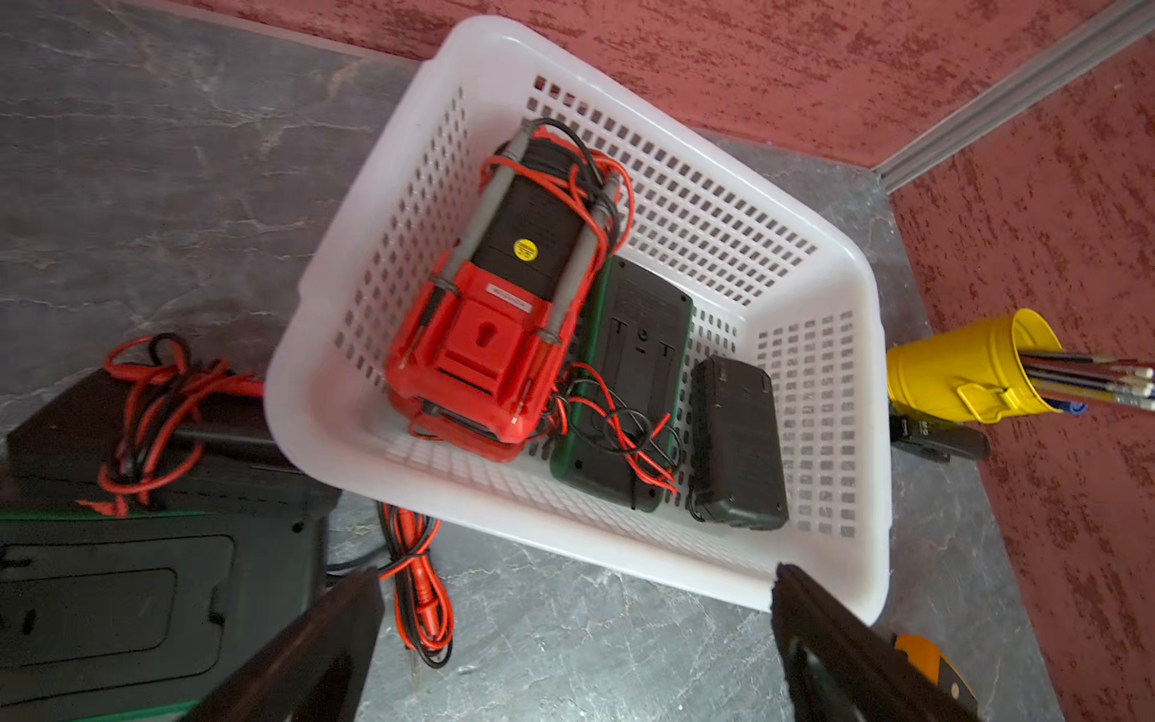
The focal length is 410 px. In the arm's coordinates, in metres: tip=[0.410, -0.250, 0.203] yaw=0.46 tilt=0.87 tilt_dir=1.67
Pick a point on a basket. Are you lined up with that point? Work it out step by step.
Basket: at (776, 277)
Spot straight below the gripper: (461, 535)
Error right in the image ≈ 0.245 m
Error up in the image ≈ 0.192 m
Image right, in the arm's axes = (cos(yaw), sin(yaw)) = (cos(0.46), sin(0.46)) = (0.896, 0.444)
Image up, in the arm's axes = (-sin(yaw), cos(yaw)) = (-0.444, 0.896)
Move = error right × image right + error up × image up = 0.245 × (0.896, 0.444) + 0.192 × (-0.444, 0.896) = (0.134, 0.281) m
New position = tip + move = (0.410, -0.250) + (0.134, 0.281) = (0.544, 0.031) m
Distance to move = √(0.134² + 0.281²) = 0.311 m
Lined up (within 0.02 m)? 0.311 ≥ 0.02, so no
